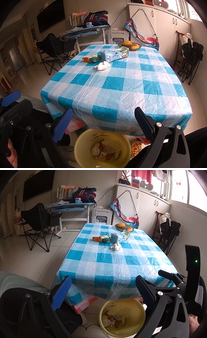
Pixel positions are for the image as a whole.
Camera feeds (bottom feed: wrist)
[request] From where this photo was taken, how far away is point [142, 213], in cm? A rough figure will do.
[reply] 120
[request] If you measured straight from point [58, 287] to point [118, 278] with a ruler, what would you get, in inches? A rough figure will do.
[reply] 7
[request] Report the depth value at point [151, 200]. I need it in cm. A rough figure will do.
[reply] 101
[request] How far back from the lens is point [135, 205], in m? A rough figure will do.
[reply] 1.12
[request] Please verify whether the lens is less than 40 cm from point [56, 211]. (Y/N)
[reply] N.
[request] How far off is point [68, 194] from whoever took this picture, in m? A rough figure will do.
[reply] 1.08
